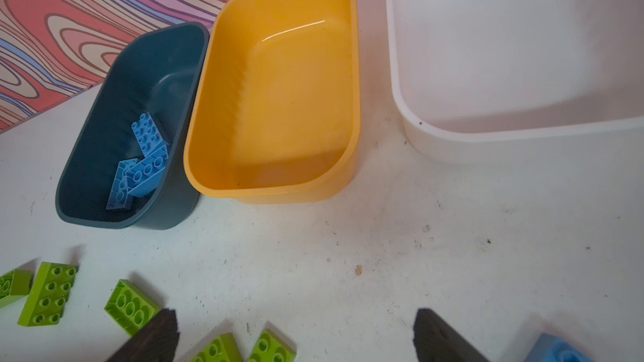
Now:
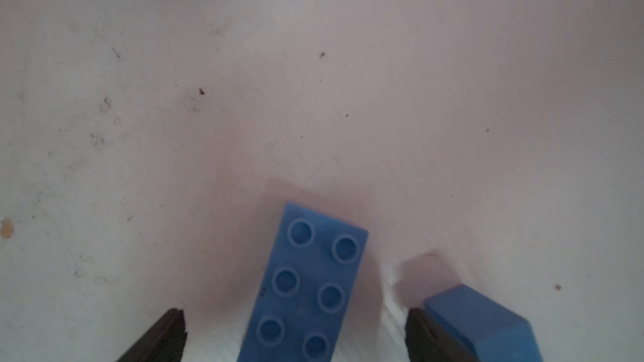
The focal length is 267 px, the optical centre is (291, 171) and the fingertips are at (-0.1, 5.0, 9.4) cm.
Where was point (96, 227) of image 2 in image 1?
[406, 291]
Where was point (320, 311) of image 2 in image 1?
out of view
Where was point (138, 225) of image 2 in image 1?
[431, 301]
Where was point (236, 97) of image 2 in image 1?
[513, 252]
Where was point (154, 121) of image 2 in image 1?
[454, 247]
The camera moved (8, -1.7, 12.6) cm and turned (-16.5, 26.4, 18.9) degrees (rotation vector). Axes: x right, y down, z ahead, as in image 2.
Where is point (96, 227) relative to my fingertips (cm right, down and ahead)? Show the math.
Match in image 1: (406, 291)
Lens distortion: small
With the camera's turn undone = (406, 291) rotated by (16.5, -26.4, -18.9) degrees = (290, 183)
Shift in x = 290 - 96 = 194 px
Pixels from centre = 290 - 291 = -1 px
Depth = (focal length × move right - pixels from centre × move ahead) / shift = (267 × 8 - (-1) × 12.6) / 194 = (2136 - (-12.6)) / 194 = 2148.6 / 194 = 11.1 cm
Right of the camera = (x - centre x) × depth / focal length = (96 - 291) × 11.1 / 267 = -8.1 cm
Down from the camera = (y - centre y) × depth / focal length = (227 - 171) × 11.1 / 267 = 2.3 cm
Offset = (right, down, depth) - fingertips = (-8.1, 2.3, 11.1) - (-0.1, 5.0, 9.4) = (-8.0, -2.7, 1.7) cm
Between the fingers? no
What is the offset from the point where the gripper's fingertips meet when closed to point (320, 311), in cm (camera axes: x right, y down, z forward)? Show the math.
Match in image 1: out of view, so can't triangulate
Estimated depth ≈ 9.5 cm
Right of the camera ≈ 1.0 cm
Down from the camera ≈ 4.7 cm
Offset = (right, down, depth) - fingertips = (1.0, 4.7, 9.5) - (-0.1, 5.0, 9.4) = (1.1, -0.3, 0.1) cm
Between the fingers? yes
